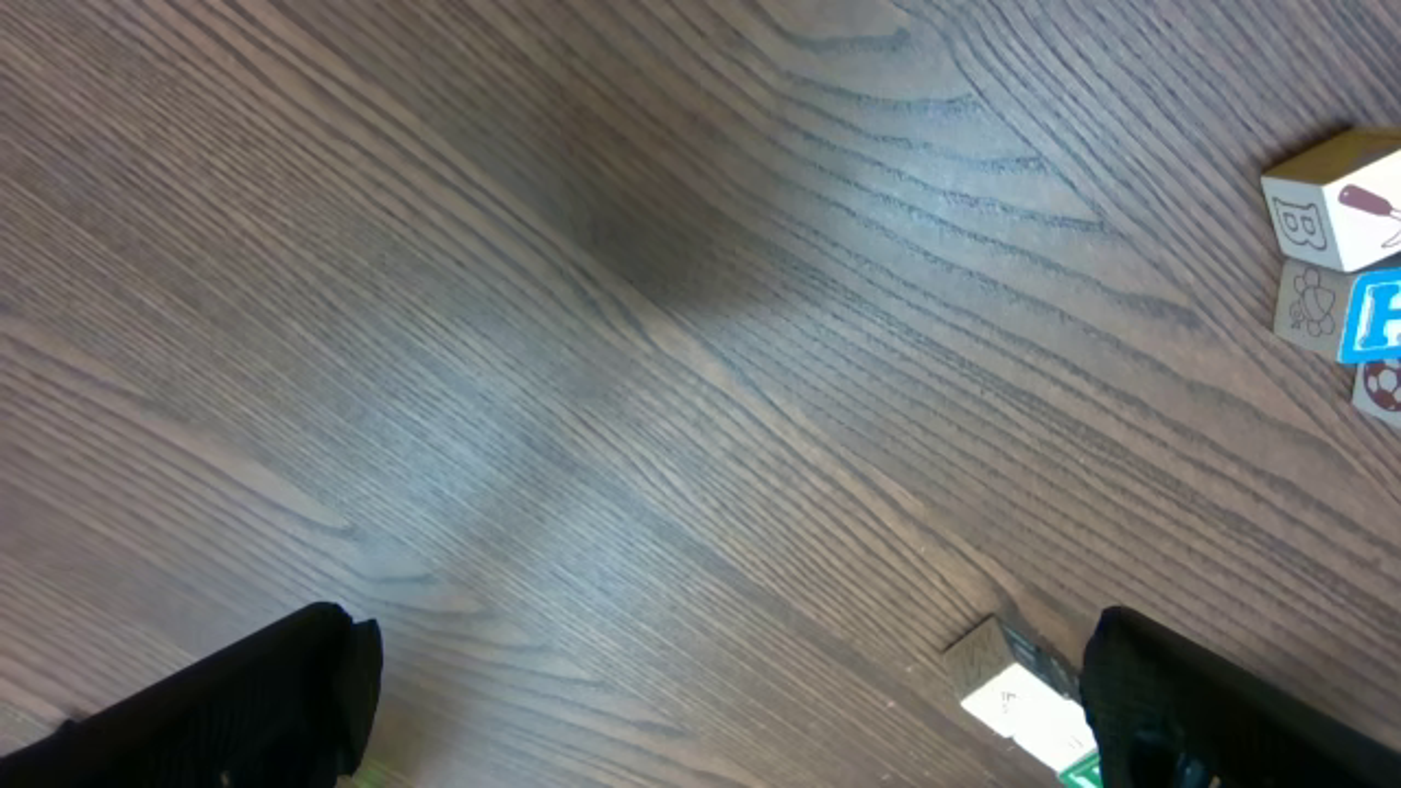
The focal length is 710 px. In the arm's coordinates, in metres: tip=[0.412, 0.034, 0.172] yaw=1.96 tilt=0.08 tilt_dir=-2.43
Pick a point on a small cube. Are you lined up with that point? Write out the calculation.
Small cube: at (1336, 187)
Going straight down, the gripper lands at: (714, 306)
Offset right in the image ≈ 0.181 m
Offset up in the image ≈ 0.049 m
Image right, in the arm's axes = (cos(yaw), sin(yaw)) = (cos(1.96), sin(1.96)) = (-0.379, 0.925)
Image up, in the arm's axes = (-sin(yaw), cos(yaw)) = (-0.925, -0.379)
Move = offset right * image right + offset up * image up = 0.181 * (-0.379, 0.925) + 0.049 * (-0.925, -0.379) = (-0.114, 0.149) m
Target = tip + move = (0.412, 0.034) + (-0.114, 0.149) = (0.298, 0.183) m
Distance to move = sqrt((-0.114)^2 + 0.149^2) = 0.188 m
Lined up (within 0.02 m)? 0.188 >= 0.02, so no
